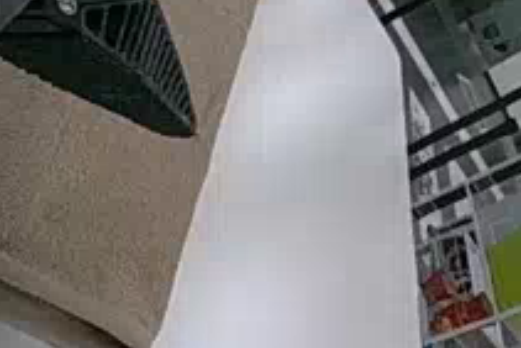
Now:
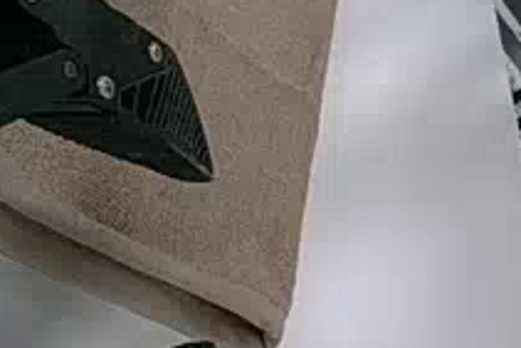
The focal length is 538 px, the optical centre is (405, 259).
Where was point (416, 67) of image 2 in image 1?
[314, 115]
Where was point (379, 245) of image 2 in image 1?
[256, 277]
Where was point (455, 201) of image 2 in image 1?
[337, 242]
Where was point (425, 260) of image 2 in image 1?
[300, 294]
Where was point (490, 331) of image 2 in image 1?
out of view
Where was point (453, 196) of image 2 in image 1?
[335, 237]
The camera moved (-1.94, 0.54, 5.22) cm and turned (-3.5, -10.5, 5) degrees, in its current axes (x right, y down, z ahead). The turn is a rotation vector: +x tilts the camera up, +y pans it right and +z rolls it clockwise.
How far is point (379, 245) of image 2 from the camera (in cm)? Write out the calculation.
In image 1: (256, 277)
Lens distortion: small
Corrected for the turn = (256, 277) rotated by (3.5, 10.5, -5) degrees = (359, 252)
Disparity in x = 359 - 379 = -20 px
Pixels from centre = 359 - 405 = -46 px
Depth = (focal length * move right - pixels from centre * move ahead) / disparity = (538 * (-1.94) - (-46) * 5.22) / (-20) = (-1043.72 - (-240.12)) / (-20) = -803.6 / (-20) = 40.2 cm
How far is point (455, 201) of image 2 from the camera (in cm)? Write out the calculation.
In image 1: (337, 242)
Lens distortion: small
Corrected for the turn = (337, 242) rotated by (3.5, 10.5, -5) degrees = (433, 211)
Disparity in x = 433 - 455 = -22 px
Pixels from centre = 433 - 405 = 28 px
Depth = (focal length * move right - pixels from centre * move ahead) / disparity = (538 * (-1.94) - 28 * 5.22) / (-22) = (-1043.72 - 146.16) / (-22) = -1189.88 / (-22) = 54.1 cm
